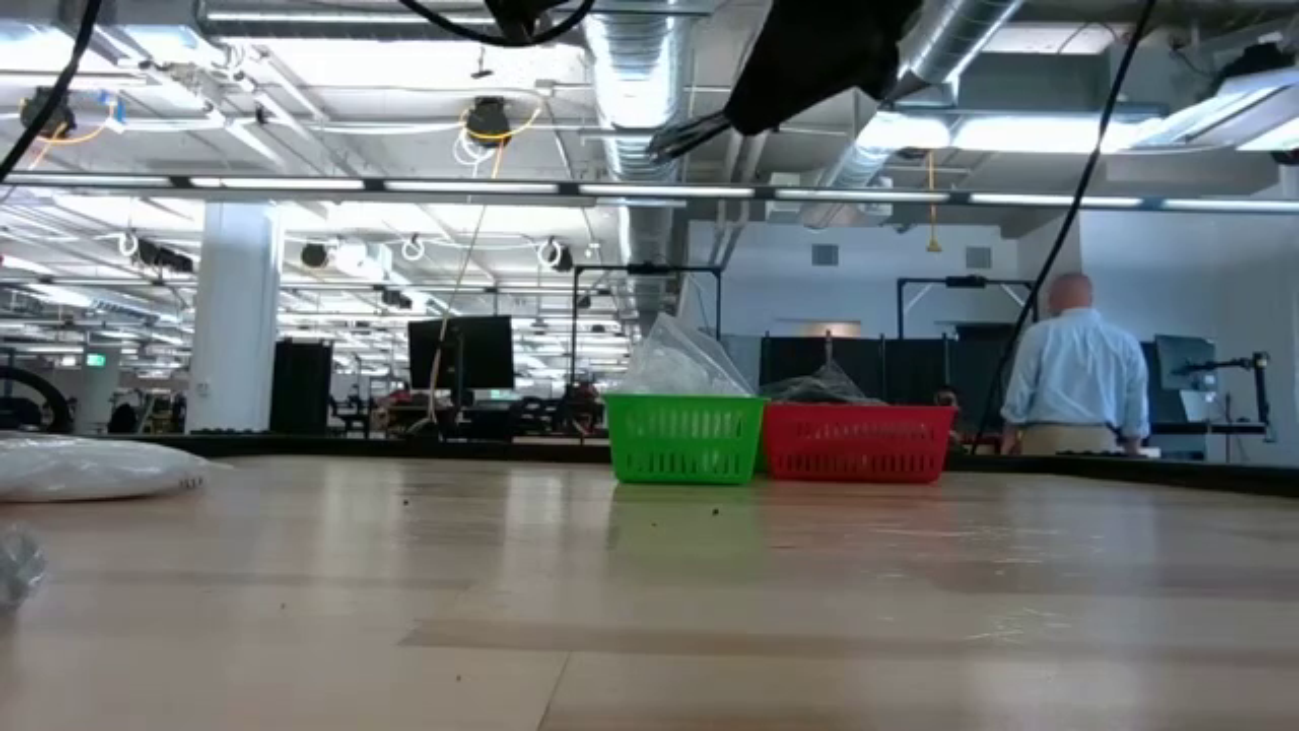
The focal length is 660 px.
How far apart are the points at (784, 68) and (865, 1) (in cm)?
4.5
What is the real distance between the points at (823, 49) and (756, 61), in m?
0.033
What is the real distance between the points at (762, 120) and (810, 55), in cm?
4.1
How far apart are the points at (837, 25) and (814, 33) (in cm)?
1.3
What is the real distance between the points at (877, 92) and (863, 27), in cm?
9.6
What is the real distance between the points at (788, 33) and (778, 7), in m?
0.012
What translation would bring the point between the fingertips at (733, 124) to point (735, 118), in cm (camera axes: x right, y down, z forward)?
0.0, 0.0, -0.9
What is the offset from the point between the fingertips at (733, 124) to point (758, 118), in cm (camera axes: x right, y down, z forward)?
1.3, -0.3, 0.0
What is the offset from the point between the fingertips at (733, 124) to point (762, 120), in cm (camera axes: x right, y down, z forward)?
1.5, -0.2, -0.1
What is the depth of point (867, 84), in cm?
40.3
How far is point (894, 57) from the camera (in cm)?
36.7
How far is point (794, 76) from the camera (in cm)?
31.4
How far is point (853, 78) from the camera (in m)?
0.343
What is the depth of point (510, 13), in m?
0.342
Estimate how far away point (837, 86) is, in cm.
34.3
